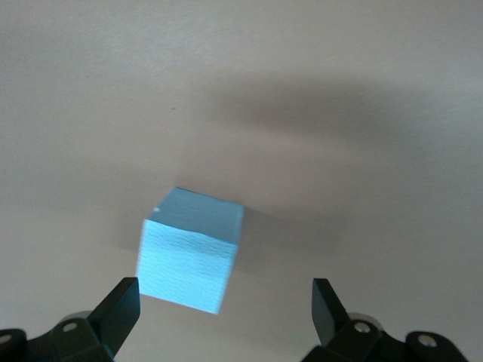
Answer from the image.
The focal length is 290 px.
> distance from camera to the light blue block in mm? No need to be exact. Answer in a sentence.
Looking through the camera, the light blue block is about 183 millimeters away.
> Ignore everything else; how wide is the light blue block in mm? No need to be exact. Answer in a sentence.
The true width of the light blue block is 60 millimeters.
